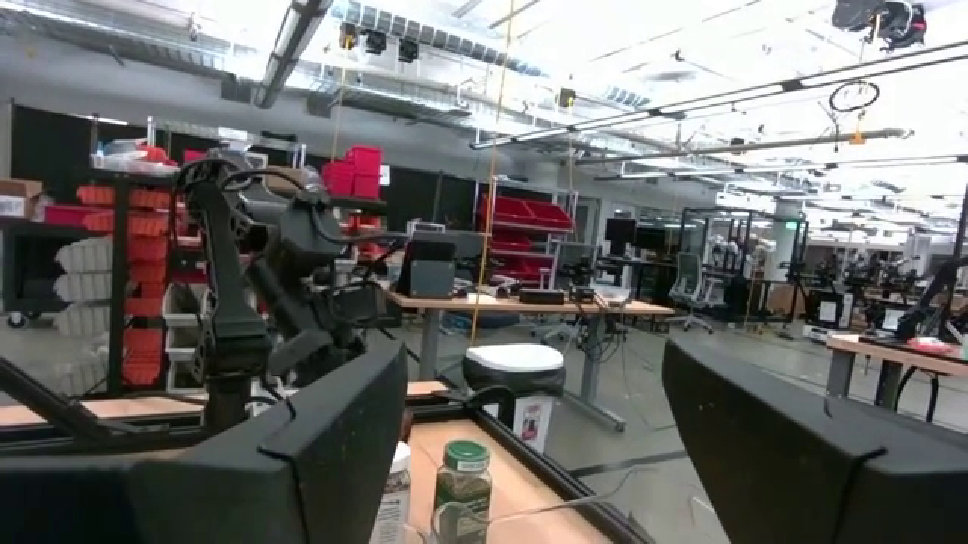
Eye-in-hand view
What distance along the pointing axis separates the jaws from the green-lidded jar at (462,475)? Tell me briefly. 10.4in ahead.
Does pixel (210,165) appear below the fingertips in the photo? No.
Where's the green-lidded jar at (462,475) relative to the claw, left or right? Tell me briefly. The green-lidded jar at (462,475)? left.
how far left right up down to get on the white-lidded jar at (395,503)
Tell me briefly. 3.7in to the left and 11.6in down should do it.
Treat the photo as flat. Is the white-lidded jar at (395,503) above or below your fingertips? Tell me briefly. In the photo, the white-lidded jar at (395,503) is below the fingertips.
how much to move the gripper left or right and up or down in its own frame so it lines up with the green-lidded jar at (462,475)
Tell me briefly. Shift 1.3in to the left and 11.0in down.
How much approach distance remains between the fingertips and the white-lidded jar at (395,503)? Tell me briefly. Still 9.6in.
